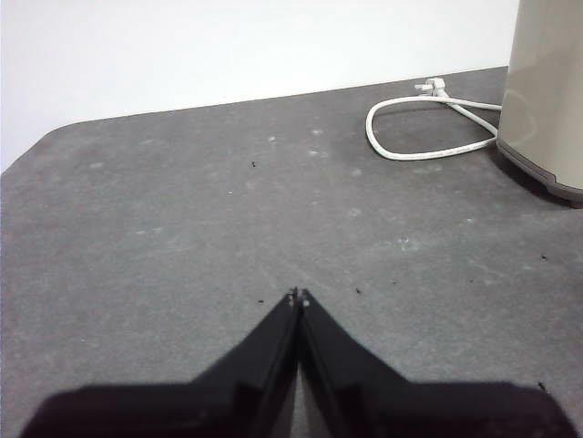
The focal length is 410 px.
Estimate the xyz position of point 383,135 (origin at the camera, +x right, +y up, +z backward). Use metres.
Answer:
(0.115, 0.114, -0.559)

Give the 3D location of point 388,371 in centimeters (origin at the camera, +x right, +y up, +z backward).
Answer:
(1.8, -3.0, -8.2)

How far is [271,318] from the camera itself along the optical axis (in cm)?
10.9

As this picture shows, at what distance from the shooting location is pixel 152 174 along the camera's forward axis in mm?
524

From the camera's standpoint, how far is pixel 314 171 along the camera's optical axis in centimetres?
48.7

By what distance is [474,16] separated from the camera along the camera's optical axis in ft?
2.42

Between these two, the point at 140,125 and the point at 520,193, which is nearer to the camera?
the point at 520,193

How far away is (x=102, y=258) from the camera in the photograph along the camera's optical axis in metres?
0.38

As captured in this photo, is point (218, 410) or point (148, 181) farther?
point (148, 181)

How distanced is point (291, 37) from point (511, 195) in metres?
0.48

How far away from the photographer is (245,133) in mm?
616

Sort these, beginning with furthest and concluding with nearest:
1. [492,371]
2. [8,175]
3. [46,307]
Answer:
1. [8,175]
2. [46,307]
3. [492,371]

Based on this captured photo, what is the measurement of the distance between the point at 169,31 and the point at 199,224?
0.42 metres

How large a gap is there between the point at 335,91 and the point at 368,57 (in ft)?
0.28

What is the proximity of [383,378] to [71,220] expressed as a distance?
449 millimetres

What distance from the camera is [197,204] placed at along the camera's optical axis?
446 millimetres

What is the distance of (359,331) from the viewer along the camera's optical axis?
0.912 ft
